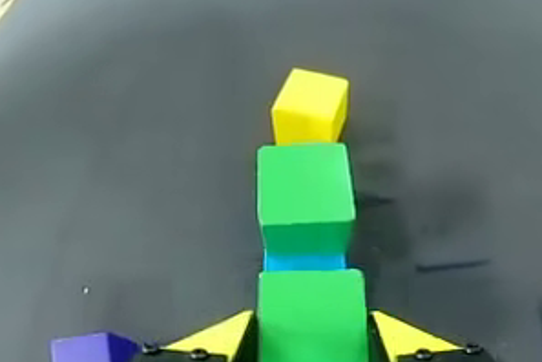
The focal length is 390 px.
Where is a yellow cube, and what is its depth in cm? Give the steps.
Location: (307, 112)
Edges: (272, 106), (345, 106)
Apparent size = 345 - 272 = 73 px
Physical size ≈ 3.5 cm
Distance = focal length * physical size / apparent size = 390 * 3.5 / 73 = 18.7 cm
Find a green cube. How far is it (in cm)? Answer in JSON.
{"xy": [311, 313], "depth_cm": 9.8}
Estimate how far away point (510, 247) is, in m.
0.17
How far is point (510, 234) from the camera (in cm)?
17.8
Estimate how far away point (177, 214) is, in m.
0.18
